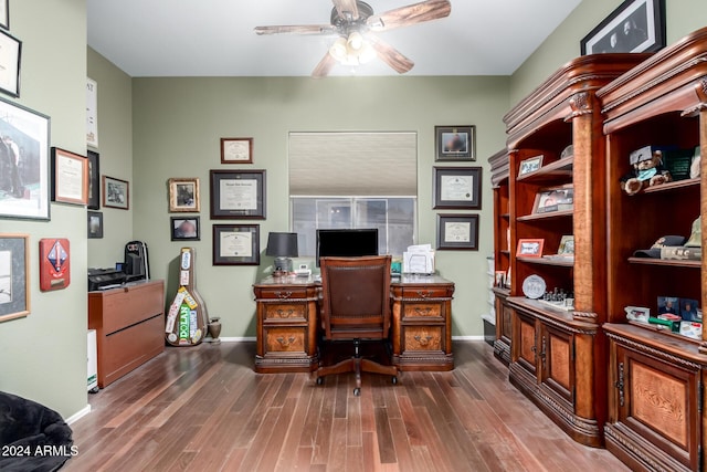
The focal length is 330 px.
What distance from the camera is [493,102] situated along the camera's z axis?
12.7 feet

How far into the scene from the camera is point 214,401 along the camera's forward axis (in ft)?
7.99

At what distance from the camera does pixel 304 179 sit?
389cm

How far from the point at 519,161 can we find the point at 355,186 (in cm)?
177

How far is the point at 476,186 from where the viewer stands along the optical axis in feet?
12.7

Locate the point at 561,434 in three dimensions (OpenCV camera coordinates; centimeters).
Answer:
(125, 120, 200)

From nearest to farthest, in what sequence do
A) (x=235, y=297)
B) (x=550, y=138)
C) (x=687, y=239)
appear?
(x=687, y=239) → (x=550, y=138) → (x=235, y=297)

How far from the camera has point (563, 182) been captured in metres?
2.66

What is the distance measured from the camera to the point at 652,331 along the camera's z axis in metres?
1.71

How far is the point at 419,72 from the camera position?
3775mm

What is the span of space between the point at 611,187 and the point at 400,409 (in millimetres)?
1908

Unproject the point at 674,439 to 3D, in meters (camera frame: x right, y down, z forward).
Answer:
(1.45, 0.92, 1.50)

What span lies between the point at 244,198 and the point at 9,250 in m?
2.24

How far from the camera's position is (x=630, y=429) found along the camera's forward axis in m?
1.72

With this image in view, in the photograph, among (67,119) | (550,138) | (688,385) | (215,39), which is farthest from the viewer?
(215,39)

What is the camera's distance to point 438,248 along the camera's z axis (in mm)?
3857

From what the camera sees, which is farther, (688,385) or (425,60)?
(425,60)

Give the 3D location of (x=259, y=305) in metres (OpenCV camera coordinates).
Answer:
(-0.84, 0.62, 2.96)

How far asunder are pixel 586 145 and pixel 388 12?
1.46m

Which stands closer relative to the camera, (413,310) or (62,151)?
(62,151)

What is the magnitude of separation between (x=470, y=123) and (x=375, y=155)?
1.17 meters

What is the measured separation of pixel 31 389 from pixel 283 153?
9.46 feet

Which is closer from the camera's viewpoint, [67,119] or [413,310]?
[67,119]
